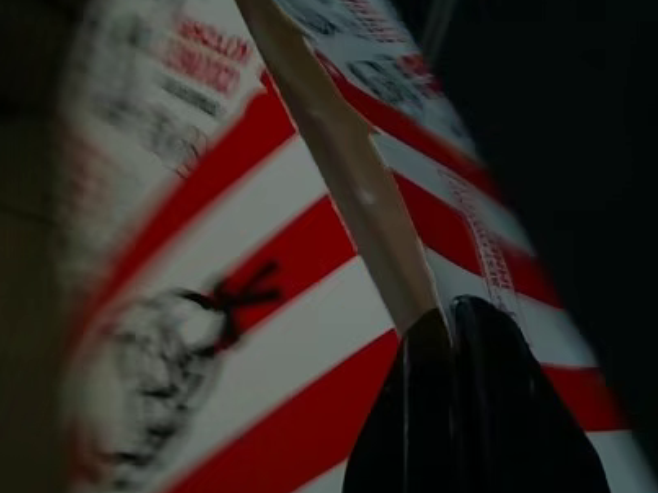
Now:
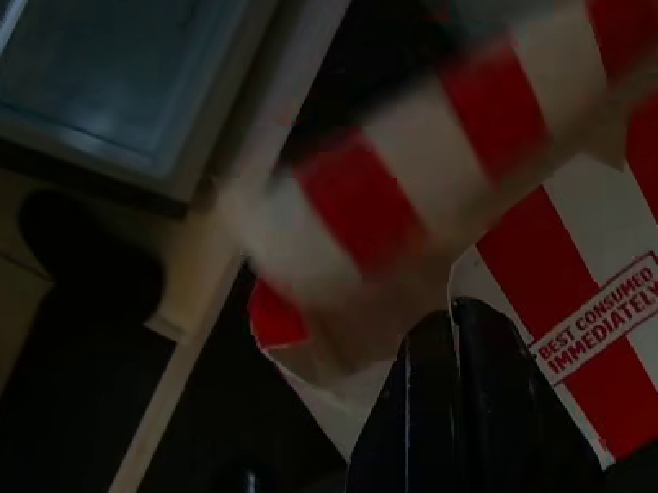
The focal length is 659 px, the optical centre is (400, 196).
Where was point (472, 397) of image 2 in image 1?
on the gripper
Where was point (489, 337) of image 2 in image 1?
on the gripper
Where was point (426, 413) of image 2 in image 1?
on the gripper
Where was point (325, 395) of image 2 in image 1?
moved
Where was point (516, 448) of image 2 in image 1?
on the gripper
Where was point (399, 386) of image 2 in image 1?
on the gripper
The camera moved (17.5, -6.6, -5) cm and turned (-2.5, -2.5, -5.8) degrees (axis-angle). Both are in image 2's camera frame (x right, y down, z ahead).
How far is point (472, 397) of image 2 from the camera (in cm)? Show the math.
In image 1: it moves with the camera, so can't triangulate
Estimated depth ≈ 8.0 cm
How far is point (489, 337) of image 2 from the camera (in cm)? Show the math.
In image 1: it moves with the camera, so can't triangulate
Estimated depth ≈ 9.1 cm
